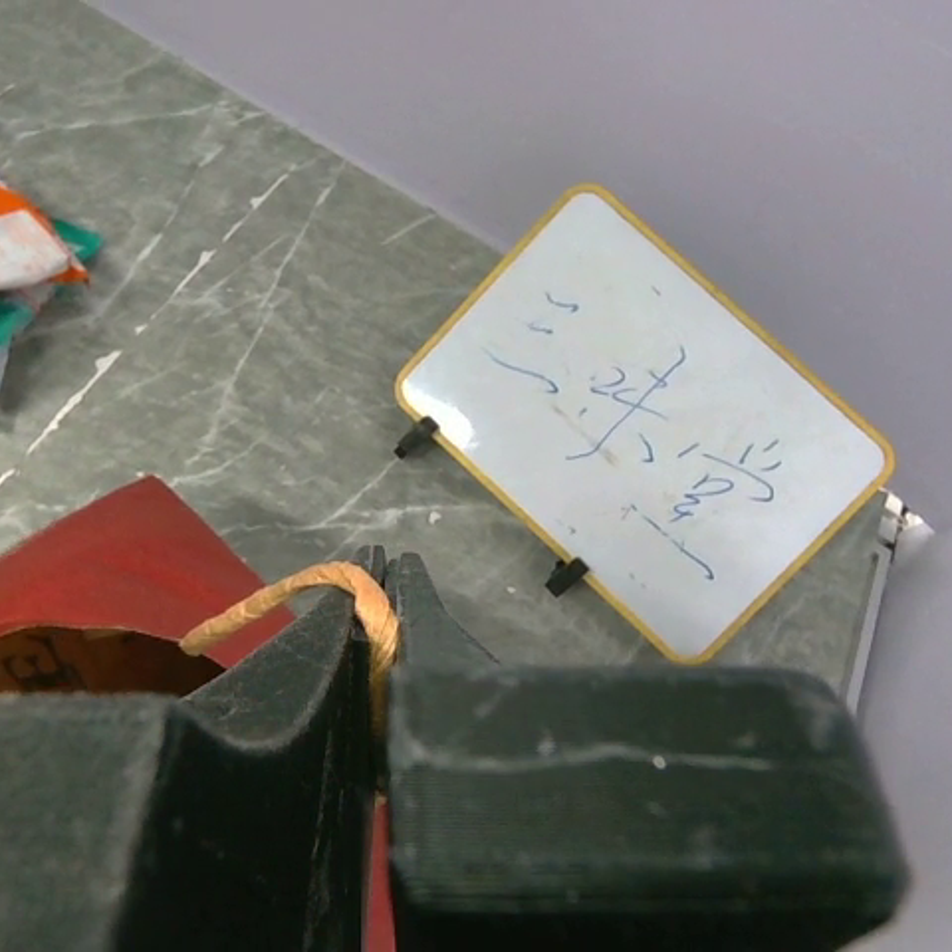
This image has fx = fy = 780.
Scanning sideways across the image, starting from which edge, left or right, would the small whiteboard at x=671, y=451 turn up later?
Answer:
left
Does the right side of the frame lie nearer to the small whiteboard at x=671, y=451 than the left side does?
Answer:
yes
